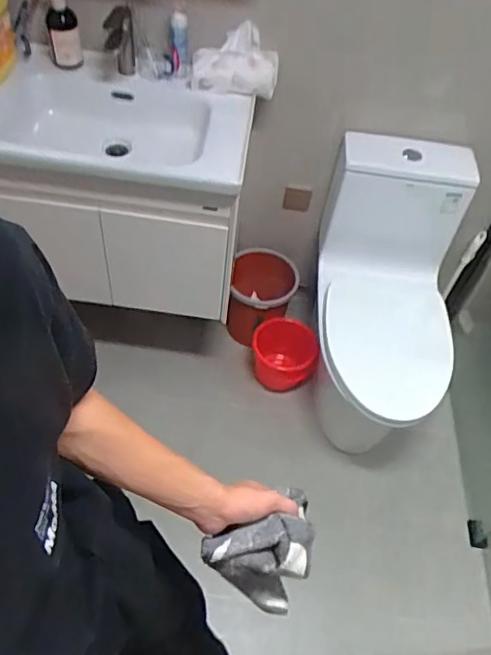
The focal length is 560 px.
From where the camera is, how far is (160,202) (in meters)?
1.335

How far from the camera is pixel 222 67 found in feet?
4.692

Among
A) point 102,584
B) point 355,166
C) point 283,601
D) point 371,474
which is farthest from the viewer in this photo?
point 371,474

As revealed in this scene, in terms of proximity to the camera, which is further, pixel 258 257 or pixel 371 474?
pixel 258 257

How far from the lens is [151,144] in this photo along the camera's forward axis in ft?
4.821

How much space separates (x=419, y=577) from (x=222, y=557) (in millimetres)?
1167

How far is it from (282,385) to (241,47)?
1.062 metres

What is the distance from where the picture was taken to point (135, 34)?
1353 mm

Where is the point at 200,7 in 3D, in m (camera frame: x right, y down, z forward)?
(-0.116, -0.823, 1.444)

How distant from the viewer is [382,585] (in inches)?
61.67

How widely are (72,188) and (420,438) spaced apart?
129.8 centimetres

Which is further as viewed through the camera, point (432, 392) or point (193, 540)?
point (432, 392)

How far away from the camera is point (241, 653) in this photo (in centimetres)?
145.4

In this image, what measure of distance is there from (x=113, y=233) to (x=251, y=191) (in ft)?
2.190

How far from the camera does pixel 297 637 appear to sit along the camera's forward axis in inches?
59.61

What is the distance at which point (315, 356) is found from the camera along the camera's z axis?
6.056 feet

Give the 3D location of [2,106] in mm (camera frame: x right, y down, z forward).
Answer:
(-588, -536, 1358)

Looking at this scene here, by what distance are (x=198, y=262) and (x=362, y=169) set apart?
0.564 m

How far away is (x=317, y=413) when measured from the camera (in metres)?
1.920

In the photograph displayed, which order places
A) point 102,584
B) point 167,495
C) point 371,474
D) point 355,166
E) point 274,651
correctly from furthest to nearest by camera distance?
point 371,474 > point 355,166 > point 274,651 > point 167,495 > point 102,584

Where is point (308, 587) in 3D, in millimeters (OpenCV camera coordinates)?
(180, 746, 1574)

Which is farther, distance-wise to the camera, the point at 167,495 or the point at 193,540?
the point at 193,540

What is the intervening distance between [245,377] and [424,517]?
0.751m
